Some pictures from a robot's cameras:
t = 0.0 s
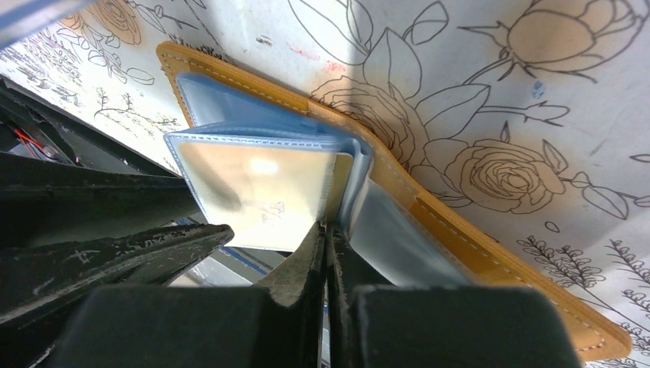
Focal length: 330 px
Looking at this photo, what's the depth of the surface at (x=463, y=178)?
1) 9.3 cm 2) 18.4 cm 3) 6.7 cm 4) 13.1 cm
1

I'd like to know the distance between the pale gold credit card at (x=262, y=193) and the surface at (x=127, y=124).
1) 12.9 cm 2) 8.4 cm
1

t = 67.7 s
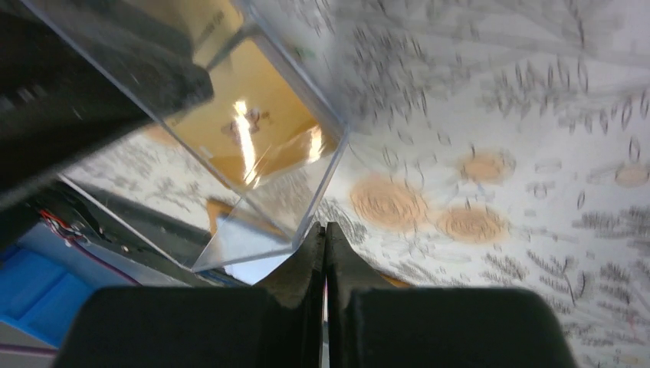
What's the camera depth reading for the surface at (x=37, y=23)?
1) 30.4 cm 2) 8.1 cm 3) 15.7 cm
2

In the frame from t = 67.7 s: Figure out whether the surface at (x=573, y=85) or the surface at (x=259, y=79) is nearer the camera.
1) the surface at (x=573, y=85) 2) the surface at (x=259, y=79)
1

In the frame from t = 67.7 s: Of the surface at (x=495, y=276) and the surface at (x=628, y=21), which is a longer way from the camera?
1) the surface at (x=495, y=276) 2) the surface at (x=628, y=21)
1

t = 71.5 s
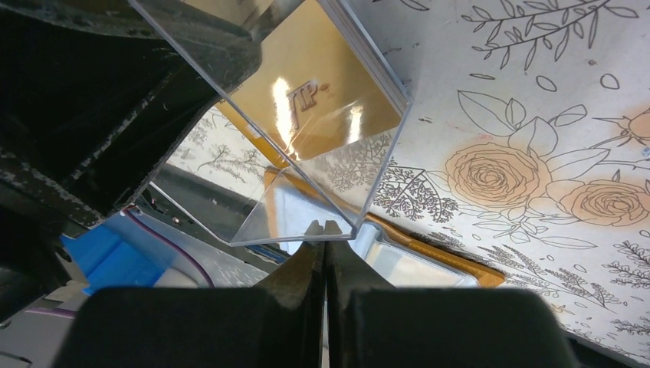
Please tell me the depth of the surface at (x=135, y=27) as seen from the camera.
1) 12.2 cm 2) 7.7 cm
2

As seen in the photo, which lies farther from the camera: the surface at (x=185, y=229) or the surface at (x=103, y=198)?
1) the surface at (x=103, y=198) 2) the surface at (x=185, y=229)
2

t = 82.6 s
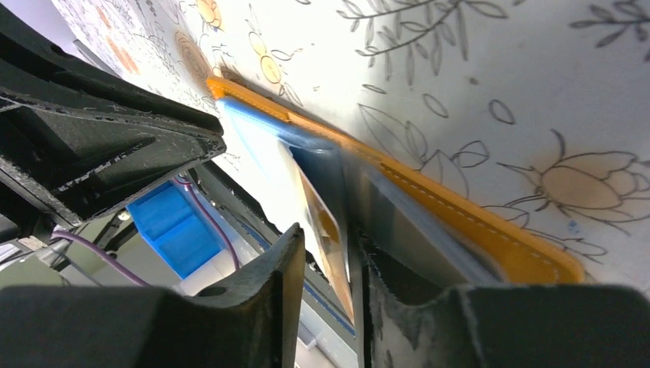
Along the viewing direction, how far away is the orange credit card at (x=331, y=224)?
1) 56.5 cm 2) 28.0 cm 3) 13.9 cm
3

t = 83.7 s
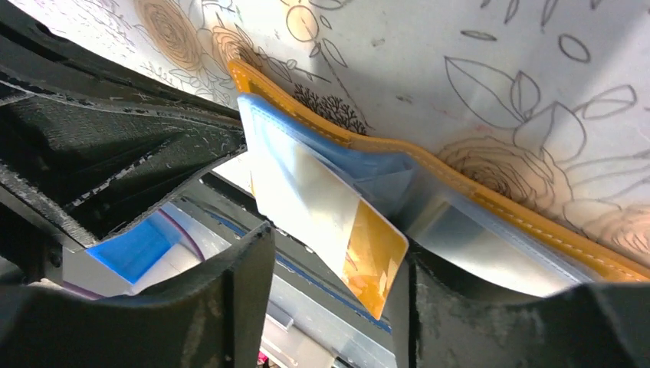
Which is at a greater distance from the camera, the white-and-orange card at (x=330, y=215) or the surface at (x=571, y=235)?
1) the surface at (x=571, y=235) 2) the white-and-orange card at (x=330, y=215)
2

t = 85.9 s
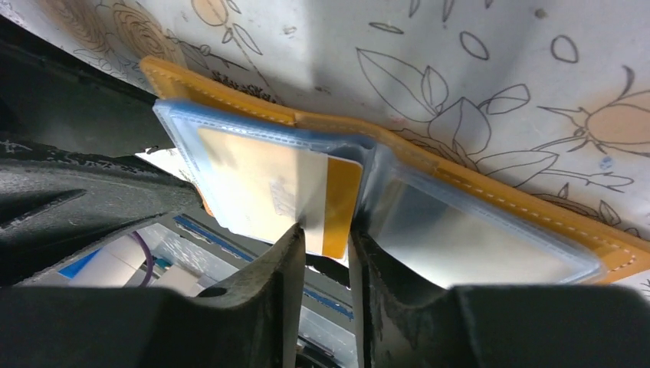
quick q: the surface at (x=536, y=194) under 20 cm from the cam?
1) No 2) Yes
2

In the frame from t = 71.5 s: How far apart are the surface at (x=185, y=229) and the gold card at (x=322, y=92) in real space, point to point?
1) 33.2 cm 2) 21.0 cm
1

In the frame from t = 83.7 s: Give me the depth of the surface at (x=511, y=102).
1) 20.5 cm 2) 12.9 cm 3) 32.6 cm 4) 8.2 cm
4

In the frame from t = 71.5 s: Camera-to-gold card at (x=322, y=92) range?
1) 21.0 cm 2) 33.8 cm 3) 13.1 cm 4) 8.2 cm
3

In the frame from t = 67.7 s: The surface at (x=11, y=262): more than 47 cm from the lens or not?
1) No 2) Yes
2

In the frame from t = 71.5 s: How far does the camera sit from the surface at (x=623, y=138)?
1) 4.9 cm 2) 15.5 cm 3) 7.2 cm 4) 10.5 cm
4

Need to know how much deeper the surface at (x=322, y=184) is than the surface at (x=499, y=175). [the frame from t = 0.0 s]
2.9 cm.

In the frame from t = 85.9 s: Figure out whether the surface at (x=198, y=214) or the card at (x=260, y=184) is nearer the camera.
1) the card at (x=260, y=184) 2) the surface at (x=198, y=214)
1

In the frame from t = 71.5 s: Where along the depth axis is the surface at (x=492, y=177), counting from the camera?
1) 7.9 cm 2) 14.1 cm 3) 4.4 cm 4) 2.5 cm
2

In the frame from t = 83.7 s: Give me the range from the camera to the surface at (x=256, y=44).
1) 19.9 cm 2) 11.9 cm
2

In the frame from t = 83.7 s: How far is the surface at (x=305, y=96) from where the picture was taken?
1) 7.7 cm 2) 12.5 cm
2

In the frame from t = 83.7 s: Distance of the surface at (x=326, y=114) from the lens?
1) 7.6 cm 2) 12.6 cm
2

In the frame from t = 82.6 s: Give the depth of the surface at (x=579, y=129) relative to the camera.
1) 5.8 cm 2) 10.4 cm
1

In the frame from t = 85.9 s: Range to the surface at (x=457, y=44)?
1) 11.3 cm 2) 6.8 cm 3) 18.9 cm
2

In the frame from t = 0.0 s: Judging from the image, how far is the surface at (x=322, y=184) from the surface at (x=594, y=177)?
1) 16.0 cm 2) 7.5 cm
2

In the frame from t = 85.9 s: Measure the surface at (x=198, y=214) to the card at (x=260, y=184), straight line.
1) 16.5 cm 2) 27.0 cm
1

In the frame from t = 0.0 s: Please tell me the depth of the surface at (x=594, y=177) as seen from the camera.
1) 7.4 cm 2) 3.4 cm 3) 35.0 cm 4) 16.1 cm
1

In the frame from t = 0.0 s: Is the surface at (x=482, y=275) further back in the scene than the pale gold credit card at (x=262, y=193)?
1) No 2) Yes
1

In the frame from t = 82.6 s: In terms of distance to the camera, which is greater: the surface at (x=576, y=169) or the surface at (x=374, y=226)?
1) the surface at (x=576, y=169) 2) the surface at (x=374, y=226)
2

